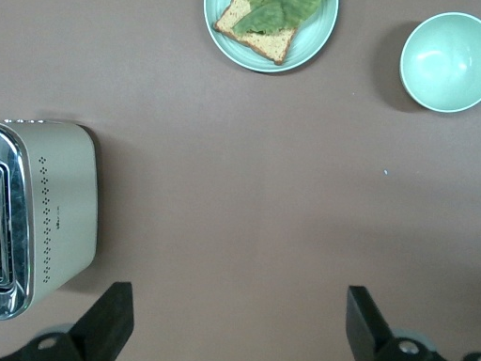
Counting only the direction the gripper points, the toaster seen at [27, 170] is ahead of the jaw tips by 27 cm.
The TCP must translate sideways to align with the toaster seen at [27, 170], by 27 cm left.
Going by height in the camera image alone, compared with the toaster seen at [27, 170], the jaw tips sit lower.
